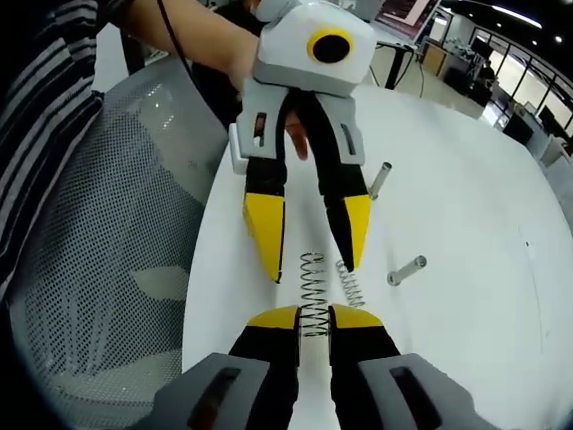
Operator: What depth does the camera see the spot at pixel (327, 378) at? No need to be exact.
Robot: 150 millimeters
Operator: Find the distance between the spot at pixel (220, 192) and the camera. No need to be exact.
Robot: 267 millimeters
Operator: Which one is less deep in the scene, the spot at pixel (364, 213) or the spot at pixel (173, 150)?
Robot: the spot at pixel (364, 213)
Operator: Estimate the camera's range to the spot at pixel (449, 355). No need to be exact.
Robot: 144 millimeters
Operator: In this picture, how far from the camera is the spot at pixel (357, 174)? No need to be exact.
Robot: 133 millimeters
